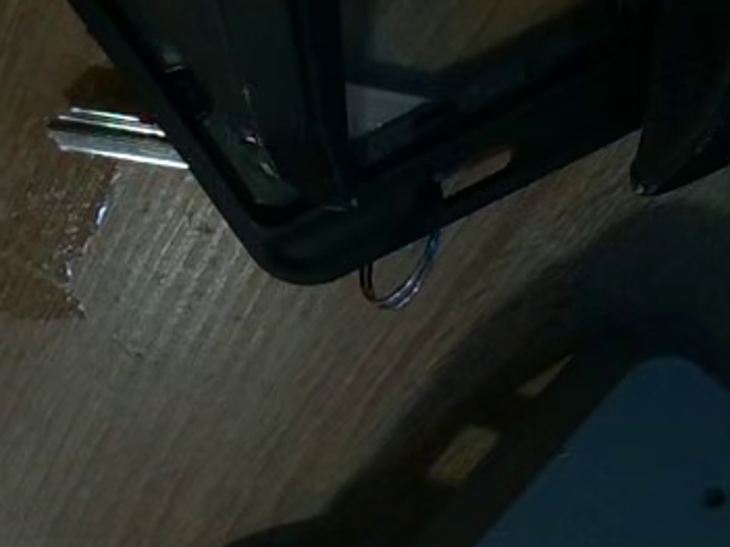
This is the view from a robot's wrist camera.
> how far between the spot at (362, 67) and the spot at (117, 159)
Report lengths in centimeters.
3.8
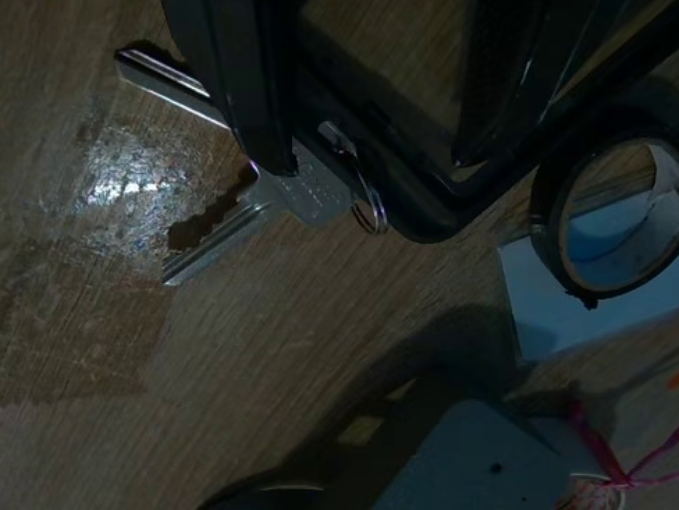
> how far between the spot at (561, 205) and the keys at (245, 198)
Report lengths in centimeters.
7.4
